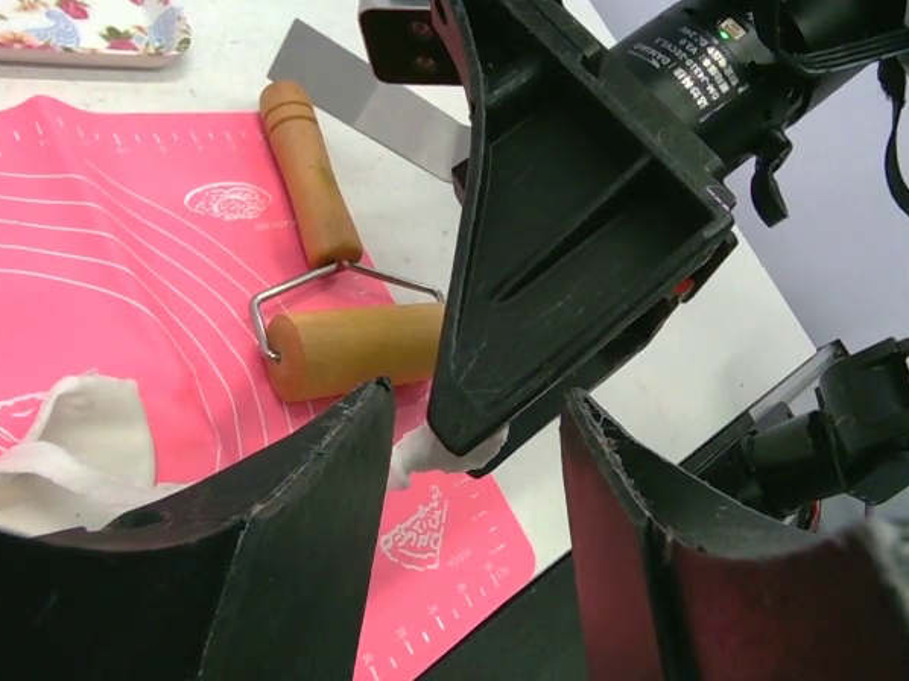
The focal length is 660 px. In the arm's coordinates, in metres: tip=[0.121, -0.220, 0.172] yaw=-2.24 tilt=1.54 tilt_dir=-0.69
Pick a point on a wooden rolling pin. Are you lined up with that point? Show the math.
Wooden rolling pin: pixel (341, 347)
Going straight down, the gripper lands at: (473, 398)
Offset right in the image ≈ 0.013 m, ignoring height (the point only appears left of the landing spot because of the viewpoint)
Offset up in the image ≈ 0.091 m
Image right, in the arm's axes = (cos(yaw), sin(yaw)) = (cos(-2.24), sin(-2.24)) = (-0.620, -0.784)
Image up, in the arm's axes = (-sin(yaw), cos(yaw)) = (0.784, -0.620)
Move = offset right · image right + offset up · image up = 0.013 · (-0.620, -0.784) + 0.091 · (0.784, -0.620) = (0.063, -0.067) m
Goal = tip + move = (0.121, -0.220) + (0.063, -0.067) = (0.184, -0.287) m
Distance to move = √(0.063² + (-0.067)²) = 0.092 m
Lined up (within 0.02 m)? 0.092 ≥ 0.02, so no
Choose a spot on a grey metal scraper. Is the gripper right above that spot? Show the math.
Grey metal scraper: pixel (377, 107)
Going straight down, the gripper lands at: (473, 398)
Offset right in the image ≈ 0.018 m, ignoring height (the point only appears left of the landing spot because of the viewpoint)
Offset up in the image ≈ 0.313 m
Image right, in the arm's axes = (cos(yaw), sin(yaw)) = (cos(-2.24), sin(-2.24)) = (-0.620, -0.784)
Image up, in the arm's axes = (-sin(yaw), cos(yaw)) = (0.784, -0.620)
Move = offset right · image right + offset up · image up = 0.018 · (-0.620, -0.784) + 0.313 · (0.784, -0.620) = (0.234, -0.208) m
Goal = tip + move = (0.121, -0.220) + (0.234, -0.208) = (0.355, -0.428) m
Distance to move = √(0.234² + (-0.208)²) = 0.313 m
Lined up (within 0.02 m)? 0.313 ≥ 0.02, so no
